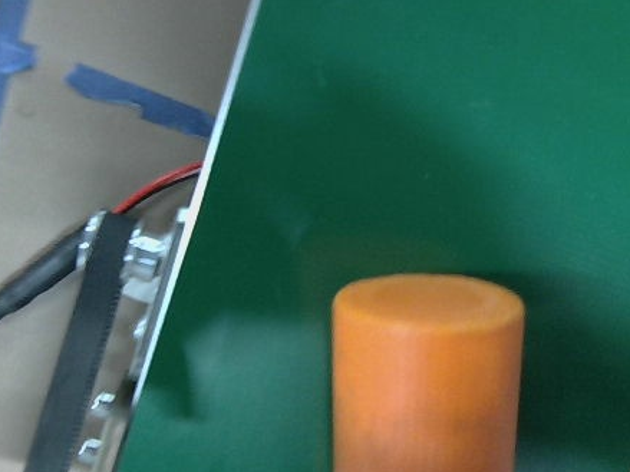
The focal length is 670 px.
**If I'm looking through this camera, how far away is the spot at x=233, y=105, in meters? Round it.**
0.16 meters from the camera.

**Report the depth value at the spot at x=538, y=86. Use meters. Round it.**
Around 0.17 meters.

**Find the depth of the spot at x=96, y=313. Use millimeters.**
Maybe 195 millimeters.

